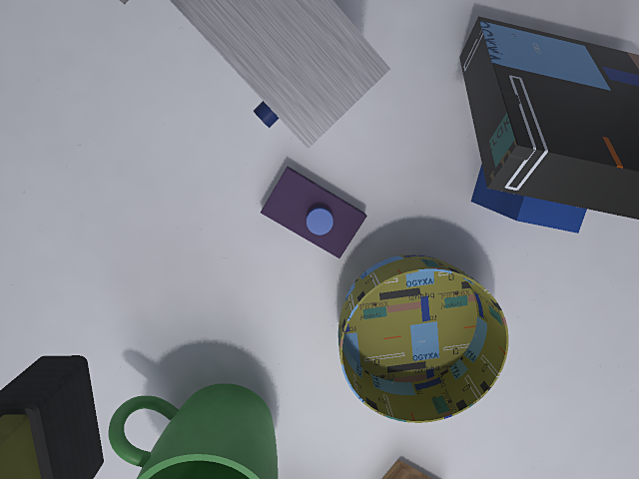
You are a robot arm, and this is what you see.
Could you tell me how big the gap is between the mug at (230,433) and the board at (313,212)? 13.7 cm
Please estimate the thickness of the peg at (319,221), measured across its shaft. 1.9 cm
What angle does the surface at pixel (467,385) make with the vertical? 2°
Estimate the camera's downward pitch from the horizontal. 76°
